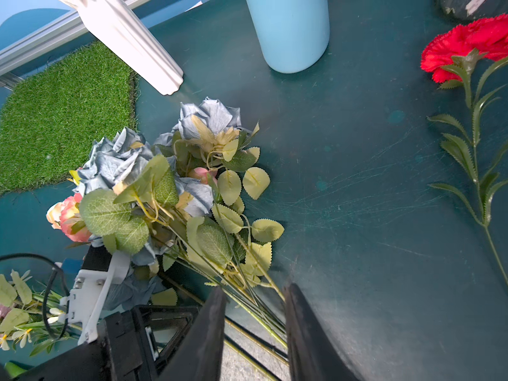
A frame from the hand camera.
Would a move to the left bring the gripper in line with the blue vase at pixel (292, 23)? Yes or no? No
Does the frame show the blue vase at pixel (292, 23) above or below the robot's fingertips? In the frame, the blue vase at pixel (292, 23) is above the robot's fingertips.
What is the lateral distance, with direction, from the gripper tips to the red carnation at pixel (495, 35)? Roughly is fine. That's 23 centimeters right.
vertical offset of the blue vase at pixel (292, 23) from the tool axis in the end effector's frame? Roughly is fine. Move 13 centimeters up.
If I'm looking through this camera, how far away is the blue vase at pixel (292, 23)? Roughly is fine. It's roughly 25 centimeters from the lens.
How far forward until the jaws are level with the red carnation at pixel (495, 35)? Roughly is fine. About 18 centimeters.
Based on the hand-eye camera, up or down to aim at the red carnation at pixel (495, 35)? Nudge it up.
